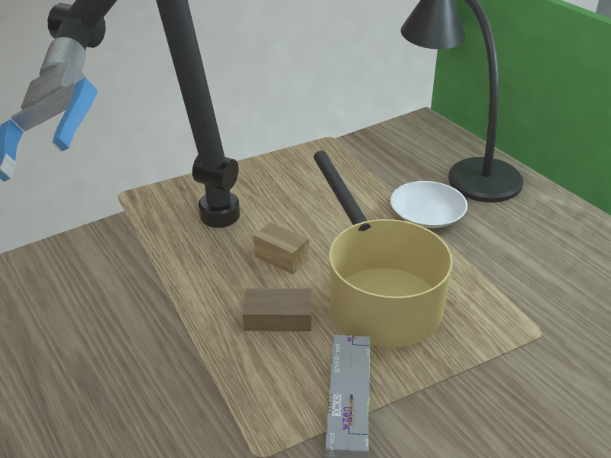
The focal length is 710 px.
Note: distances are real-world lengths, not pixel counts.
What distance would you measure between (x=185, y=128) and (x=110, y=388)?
2079 mm

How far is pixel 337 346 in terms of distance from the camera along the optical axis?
0.920 metres

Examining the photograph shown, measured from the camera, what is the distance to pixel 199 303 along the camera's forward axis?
104.1 cm

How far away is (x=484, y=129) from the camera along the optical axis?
1436mm

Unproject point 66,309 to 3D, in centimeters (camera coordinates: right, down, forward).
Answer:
(-35.0, 11.8, 103.5)

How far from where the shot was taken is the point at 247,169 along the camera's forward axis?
4.355ft

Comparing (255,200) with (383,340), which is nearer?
(383,340)

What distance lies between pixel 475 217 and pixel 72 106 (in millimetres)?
705

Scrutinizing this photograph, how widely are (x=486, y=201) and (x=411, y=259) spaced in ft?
0.825

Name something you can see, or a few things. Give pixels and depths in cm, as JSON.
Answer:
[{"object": "pot", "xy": [386, 272], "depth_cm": 108.8}, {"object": "block", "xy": [277, 310], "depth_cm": 98.2}, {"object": "bowl", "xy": [428, 204], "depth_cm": 123.0}]

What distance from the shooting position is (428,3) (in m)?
1.298

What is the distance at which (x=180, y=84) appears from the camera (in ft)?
3.308

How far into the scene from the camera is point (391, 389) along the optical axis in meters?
0.912

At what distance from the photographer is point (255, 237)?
3.602 feet

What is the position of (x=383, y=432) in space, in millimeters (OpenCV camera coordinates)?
(95, 249, 862)

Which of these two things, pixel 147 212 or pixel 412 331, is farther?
pixel 147 212

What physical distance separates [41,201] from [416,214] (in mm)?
1701

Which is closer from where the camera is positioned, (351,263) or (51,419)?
(51,419)
